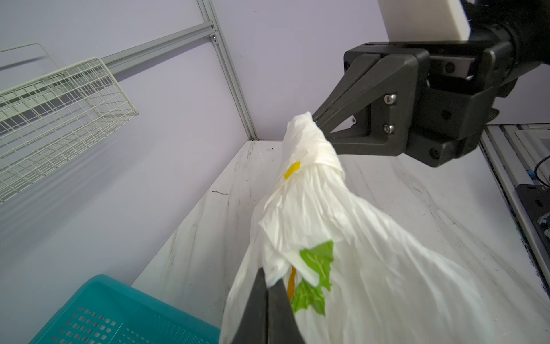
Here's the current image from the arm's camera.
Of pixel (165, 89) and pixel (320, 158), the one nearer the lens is pixel (320, 158).
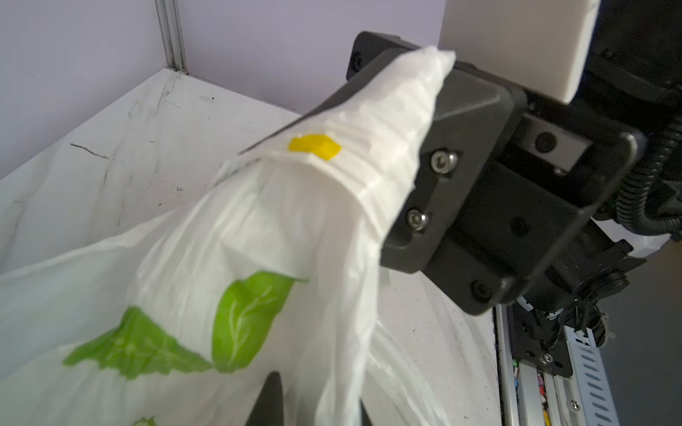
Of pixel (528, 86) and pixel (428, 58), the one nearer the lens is pixel (428, 58).
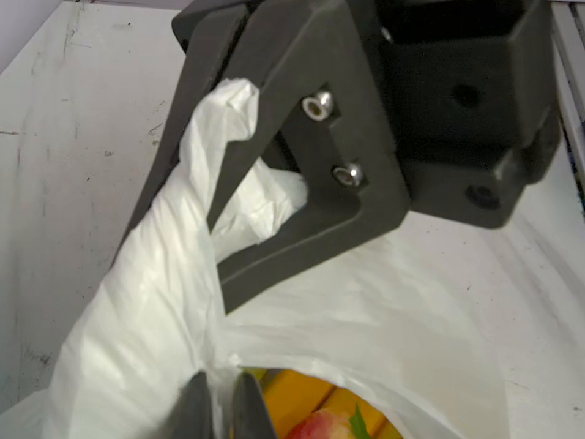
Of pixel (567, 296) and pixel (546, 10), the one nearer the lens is pixel (546, 10).
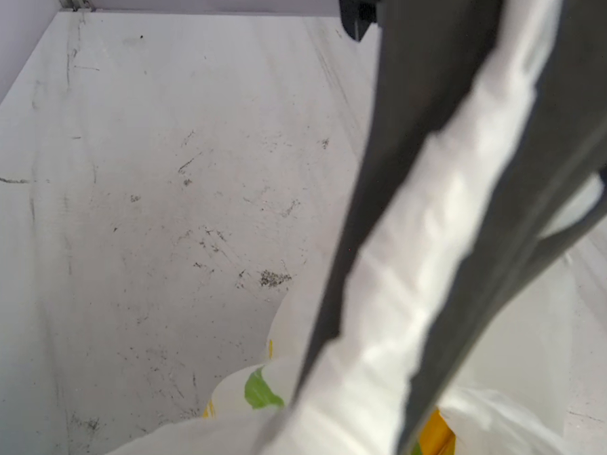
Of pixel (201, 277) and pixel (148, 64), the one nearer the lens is pixel (201, 277).
